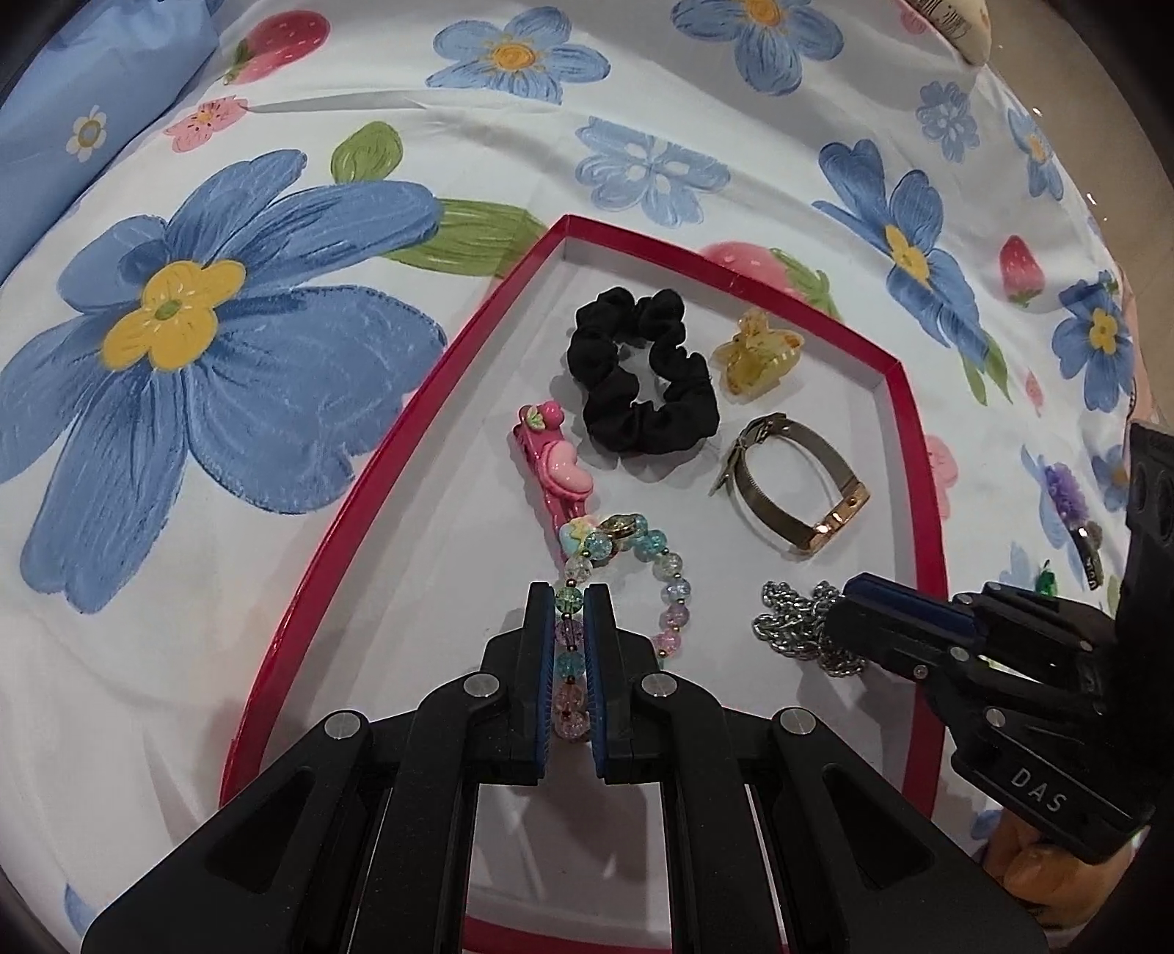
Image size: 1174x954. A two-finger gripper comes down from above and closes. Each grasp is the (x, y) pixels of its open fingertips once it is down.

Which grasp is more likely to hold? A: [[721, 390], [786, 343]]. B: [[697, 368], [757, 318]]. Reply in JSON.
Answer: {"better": "A", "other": "slips"}

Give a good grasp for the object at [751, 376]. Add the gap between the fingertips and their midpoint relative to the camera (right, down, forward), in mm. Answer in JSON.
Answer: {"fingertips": [[707, 332], [799, 397]], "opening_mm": 56, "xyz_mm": [92, -58, 202]}

